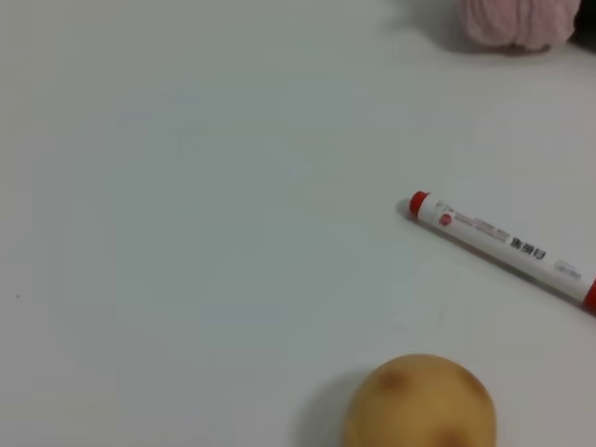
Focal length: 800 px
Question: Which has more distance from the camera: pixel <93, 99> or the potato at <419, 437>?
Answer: pixel <93, 99>

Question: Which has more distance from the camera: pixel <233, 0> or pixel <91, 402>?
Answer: pixel <233, 0>

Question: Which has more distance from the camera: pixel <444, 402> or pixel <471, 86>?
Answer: pixel <471, 86>

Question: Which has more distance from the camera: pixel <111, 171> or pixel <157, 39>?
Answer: pixel <157, 39>

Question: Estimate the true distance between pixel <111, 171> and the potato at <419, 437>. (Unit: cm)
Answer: about 26.1 cm

